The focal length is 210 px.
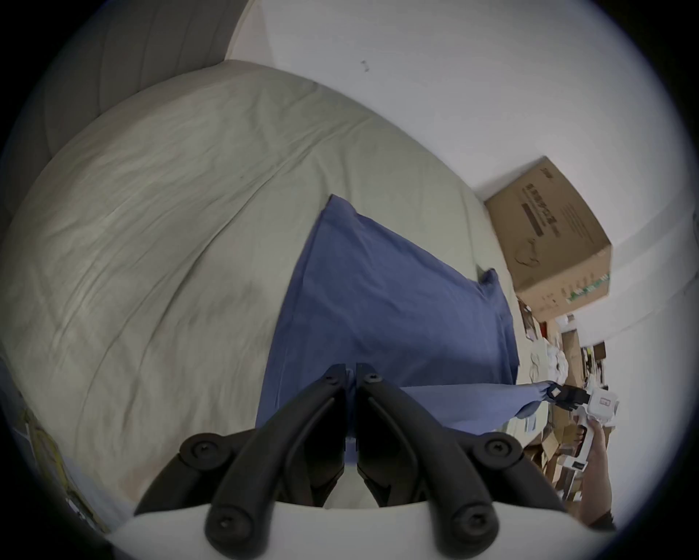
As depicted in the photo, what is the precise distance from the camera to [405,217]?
1.344 ft

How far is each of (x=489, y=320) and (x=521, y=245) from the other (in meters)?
0.56

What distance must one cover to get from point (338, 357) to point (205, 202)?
250mm

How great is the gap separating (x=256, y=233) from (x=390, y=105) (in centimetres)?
86.0

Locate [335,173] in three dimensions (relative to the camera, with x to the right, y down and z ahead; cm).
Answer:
(-2.6, -20.0, 35.3)

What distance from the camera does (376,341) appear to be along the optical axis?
25.2 cm

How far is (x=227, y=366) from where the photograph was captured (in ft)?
0.53

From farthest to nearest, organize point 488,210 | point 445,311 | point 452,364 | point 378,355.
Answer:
1. point 488,210
2. point 445,311
3. point 452,364
4. point 378,355

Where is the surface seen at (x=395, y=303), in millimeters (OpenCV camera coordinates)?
(66, 32, 292)

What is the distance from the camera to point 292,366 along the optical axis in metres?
0.19

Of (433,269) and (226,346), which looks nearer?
(226,346)

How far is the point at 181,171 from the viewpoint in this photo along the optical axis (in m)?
0.20

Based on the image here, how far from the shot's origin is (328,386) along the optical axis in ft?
0.27

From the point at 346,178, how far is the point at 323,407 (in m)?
0.38

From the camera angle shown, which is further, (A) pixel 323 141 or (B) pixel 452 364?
(A) pixel 323 141

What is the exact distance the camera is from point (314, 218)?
283 mm

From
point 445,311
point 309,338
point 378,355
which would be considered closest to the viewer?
point 309,338

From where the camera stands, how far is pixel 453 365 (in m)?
0.31

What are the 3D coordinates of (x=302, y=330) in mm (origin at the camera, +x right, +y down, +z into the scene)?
(-50, 53, 212)

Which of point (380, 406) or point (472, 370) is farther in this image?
point (472, 370)

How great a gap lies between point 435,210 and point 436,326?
0.34 metres

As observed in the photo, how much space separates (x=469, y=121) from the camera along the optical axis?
2.093 ft

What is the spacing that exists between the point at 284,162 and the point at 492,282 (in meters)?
0.59
